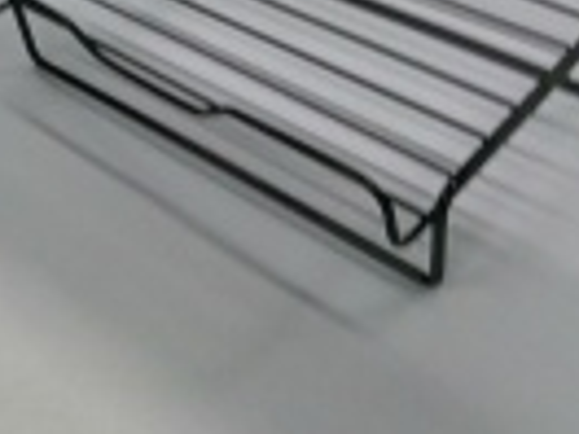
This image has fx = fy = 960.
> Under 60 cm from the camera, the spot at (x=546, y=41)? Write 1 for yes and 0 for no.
1
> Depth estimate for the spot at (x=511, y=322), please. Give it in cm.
28.9
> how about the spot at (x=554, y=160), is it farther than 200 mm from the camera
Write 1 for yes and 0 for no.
1
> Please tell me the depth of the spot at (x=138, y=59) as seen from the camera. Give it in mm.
386
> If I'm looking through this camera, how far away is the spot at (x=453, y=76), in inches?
14.3
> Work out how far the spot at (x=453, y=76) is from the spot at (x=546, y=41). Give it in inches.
1.6
